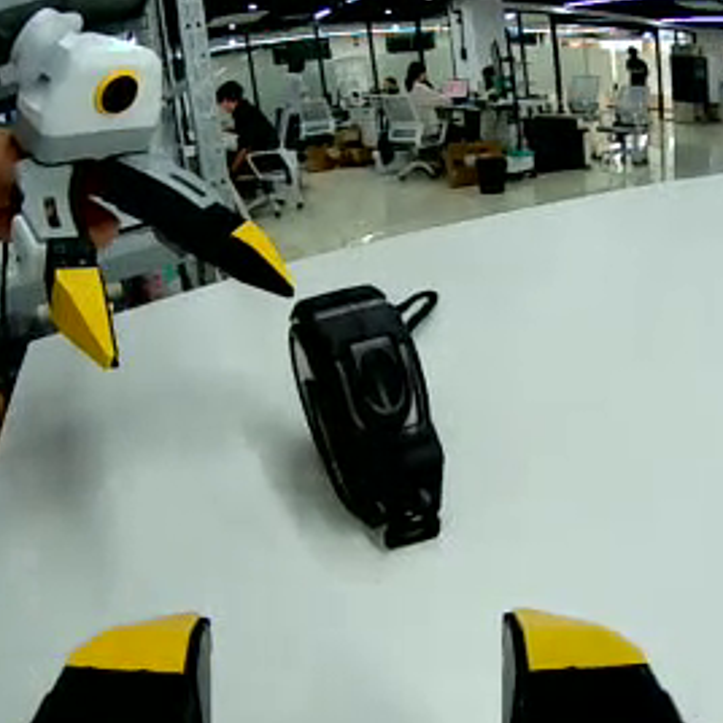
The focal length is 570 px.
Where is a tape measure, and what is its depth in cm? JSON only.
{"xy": [365, 403], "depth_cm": 21.5}
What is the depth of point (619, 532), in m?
0.21
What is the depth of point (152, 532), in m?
0.24
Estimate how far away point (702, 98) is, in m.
4.85
